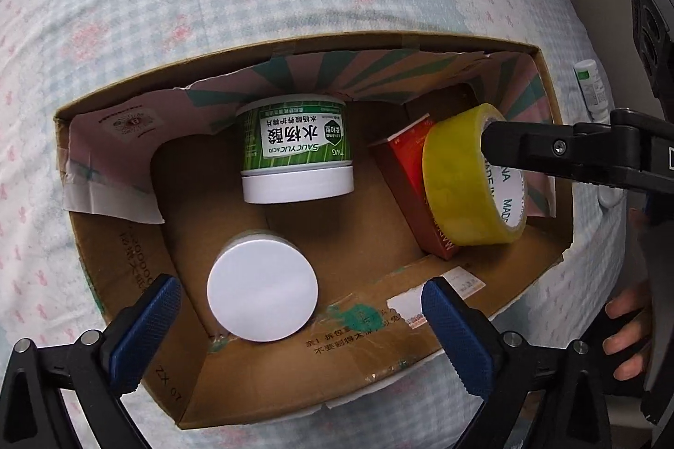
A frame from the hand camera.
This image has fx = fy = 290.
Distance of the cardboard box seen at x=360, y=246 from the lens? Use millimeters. 219
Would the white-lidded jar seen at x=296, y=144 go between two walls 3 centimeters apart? no
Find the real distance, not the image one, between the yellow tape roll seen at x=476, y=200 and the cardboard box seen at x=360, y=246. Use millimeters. 98
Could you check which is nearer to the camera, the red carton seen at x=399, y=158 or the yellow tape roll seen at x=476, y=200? yellow tape roll
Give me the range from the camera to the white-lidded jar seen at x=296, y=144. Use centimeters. 14.3
